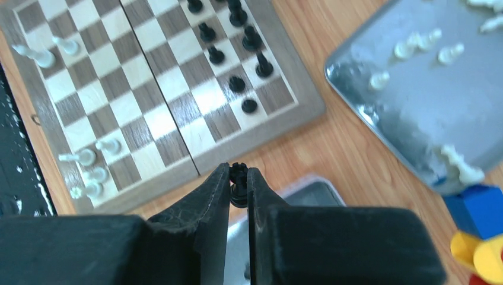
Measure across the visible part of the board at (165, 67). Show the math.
Physical span ≈ 28.6 cm
Edges: (39, 117), (280, 23)
Apparent span = √((280 - 39)² + (117 - 23)²) = 259 px
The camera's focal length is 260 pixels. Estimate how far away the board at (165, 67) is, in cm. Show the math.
Depth = focal length × physical span / apparent span = 260 × 28.6 / 259 = 28.7 cm
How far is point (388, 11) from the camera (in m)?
0.269
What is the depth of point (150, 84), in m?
0.270
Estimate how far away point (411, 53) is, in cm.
25.8
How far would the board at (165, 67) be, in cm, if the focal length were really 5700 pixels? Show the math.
Depth = focal length × physical span / apparent span = 5700 × 28.6 / 259 = 629.4 cm
